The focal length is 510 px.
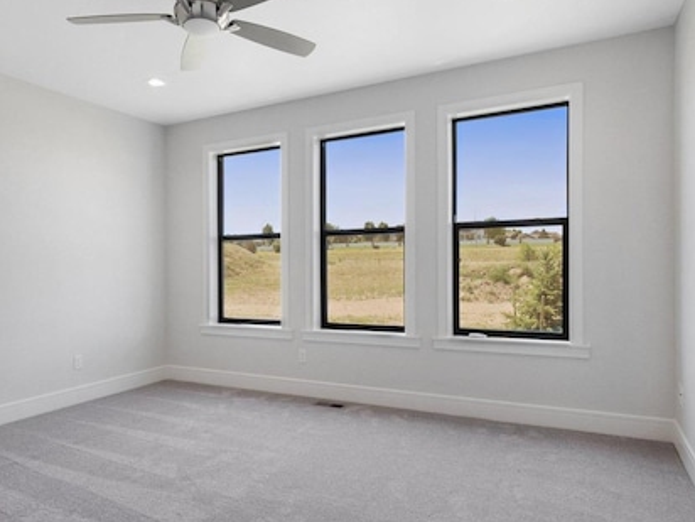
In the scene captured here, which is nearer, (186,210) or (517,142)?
(517,142)

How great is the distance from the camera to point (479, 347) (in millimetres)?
4006

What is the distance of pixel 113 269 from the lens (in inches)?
190

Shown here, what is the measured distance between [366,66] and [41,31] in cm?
229

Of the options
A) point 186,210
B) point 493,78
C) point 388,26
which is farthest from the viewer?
point 186,210

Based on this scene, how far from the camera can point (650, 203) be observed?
3581 mm

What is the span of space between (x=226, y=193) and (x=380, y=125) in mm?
1854

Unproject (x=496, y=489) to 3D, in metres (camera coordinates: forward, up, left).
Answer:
(2.70, -1.21, -0.78)

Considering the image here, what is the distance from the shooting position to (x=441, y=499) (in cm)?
257

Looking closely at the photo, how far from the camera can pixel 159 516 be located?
7.54ft

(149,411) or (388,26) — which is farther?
(149,411)

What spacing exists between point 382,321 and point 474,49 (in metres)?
2.25

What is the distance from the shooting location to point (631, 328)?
3.59 metres

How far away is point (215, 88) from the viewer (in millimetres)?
4390

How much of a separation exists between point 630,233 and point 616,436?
1385 millimetres

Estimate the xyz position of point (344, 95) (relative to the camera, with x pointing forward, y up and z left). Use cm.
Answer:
(459, 146, 4)

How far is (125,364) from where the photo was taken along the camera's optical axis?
4875 millimetres

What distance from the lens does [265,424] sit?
3748 millimetres

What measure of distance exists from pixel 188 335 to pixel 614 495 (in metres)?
4.07

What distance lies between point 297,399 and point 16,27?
11.4 feet

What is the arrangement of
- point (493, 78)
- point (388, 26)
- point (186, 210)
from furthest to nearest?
point (186, 210) → point (493, 78) → point (388, 26)

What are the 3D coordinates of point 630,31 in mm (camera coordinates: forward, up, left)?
(3618, 1517, -1863)
